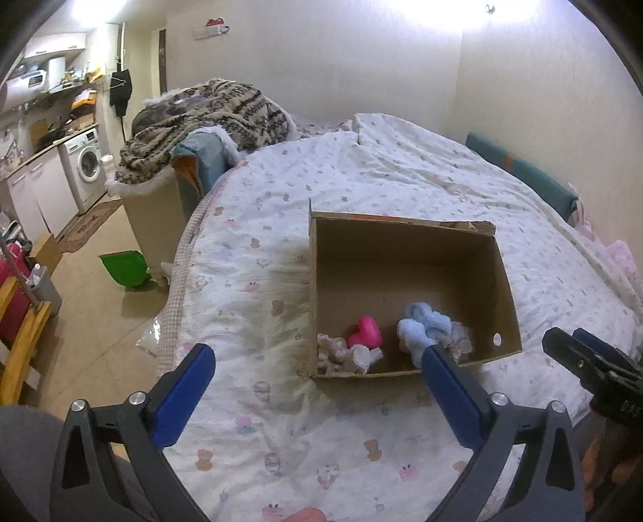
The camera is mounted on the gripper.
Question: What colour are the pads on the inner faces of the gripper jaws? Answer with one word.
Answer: Blue

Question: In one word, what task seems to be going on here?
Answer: Packing

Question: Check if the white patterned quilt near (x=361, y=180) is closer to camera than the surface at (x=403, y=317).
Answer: no

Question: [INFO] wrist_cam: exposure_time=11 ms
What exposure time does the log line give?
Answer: The log line gives an exposure time of 11 ms.

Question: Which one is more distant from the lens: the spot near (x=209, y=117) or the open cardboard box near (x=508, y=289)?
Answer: Between the spot near (x=209, y=117) and the open cardboard box near (x=508, y=289), the one lying at greater depth is the spot near (x=209, y=117).

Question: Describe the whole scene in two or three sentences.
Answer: A cardboard box holding a few small soft-looking items, including pink and pale blue ones, sits on a bed with a white patterned cover. Black gripper jaws reach in from the bottom of the view. On the left, past a pile of blankets, there is a kitchen area with white cabinets and a washing machine.

